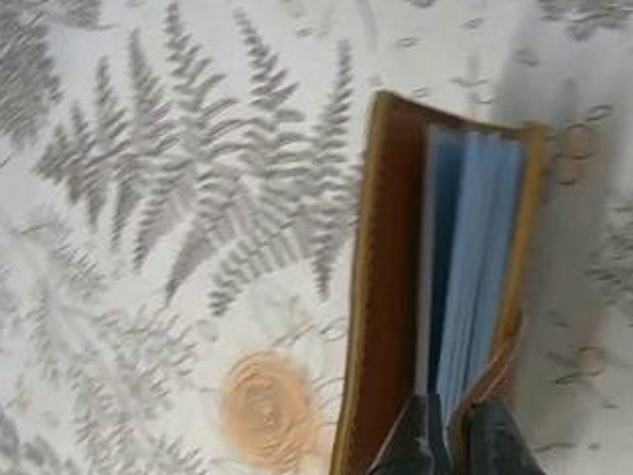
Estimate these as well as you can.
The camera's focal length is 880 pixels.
What distance is the surface at x=305, y=114 from the camera at (cm)?
approximately 28.1 cm

I'd like to know which is nearer the camera: the surface at x=528, y=120 or the surface at x=242, y=55.
the surface at x=528, y=120

Which one is closer up, the surface at x=272, y=289 or the surface at x=9, y=309?
the surface at x=272, y=289

Where along the depth axis is the surface at x=118, y=53, counting from the camera (cm)?
approximately 32.9 cm

How far from the camera would you say the surface at x=201, y=240 is (cm)?
approximately 30.7 cm

